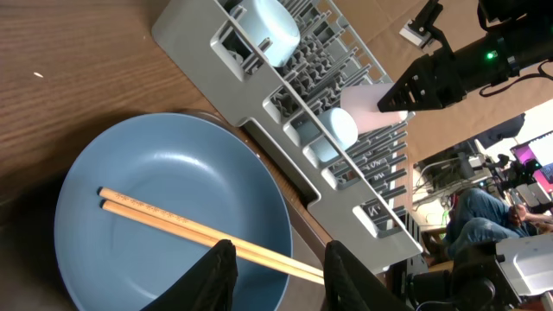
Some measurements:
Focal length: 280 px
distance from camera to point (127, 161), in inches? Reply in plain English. From the lens, point (127, 161) is about 9.6 in away.
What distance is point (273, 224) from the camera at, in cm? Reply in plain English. The distance from the camera to point (273, 224) is 30.2 cm.
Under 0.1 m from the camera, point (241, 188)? no
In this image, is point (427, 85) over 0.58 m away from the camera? no
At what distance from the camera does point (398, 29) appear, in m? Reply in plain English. From the viewpoint of this photo, point (398, 29) is 0.770 m away.
